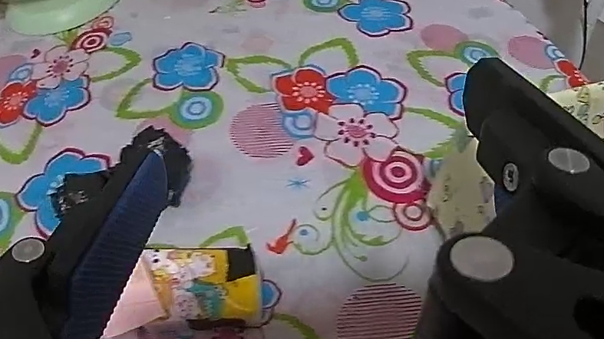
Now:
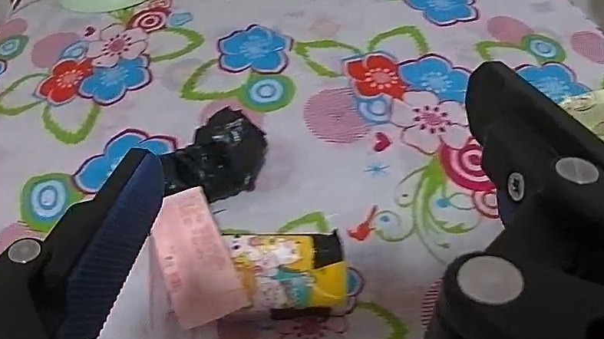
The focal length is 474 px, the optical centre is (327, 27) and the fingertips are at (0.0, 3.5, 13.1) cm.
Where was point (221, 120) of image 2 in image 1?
[144, 138]
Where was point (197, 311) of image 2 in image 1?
[118, 320]
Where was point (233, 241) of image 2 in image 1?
[153, 255]
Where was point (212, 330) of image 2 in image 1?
out of view
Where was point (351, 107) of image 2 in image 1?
[276, 122]
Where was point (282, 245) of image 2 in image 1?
[198, 259]
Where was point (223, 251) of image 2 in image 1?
[143, 265]
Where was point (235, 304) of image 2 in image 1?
[151, 315]
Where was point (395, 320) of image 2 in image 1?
[310, 332]
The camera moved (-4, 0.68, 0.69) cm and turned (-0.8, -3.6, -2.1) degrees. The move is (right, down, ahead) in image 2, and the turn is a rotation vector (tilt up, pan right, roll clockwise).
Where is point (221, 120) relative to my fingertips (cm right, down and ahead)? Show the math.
Same point in image 1: (144, 138)
Lens distortion: too large to triangulate
Depth ≈ 31.0 cm
Right of the camera ≈ -7.2 cm
Down from the camera ≈ 6.3 cm
Offset = (right, down, depth) − fingertips = (-7.2, 6.3, 31.0) − (0.0, 3.5, 13.1) = (-7.2, 2.8, 17.9) cm
Between the fingers? no
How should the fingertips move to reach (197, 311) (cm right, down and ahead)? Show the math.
Same point in image 1: (118, 320)
Lens distortion: too large to triangulate
Depth ≈ 20.3 cm
Right of the camera ≈ -6.6 cm
Down from the camera ≈ 14.4 cm
Offset = (right, down, depth) − fingertips = (-6.6, 14.4, 20.3) − (0.0, 3.5, 13.1) = (-6.6, 10.9, 7.2) cm
Between the fingers? no
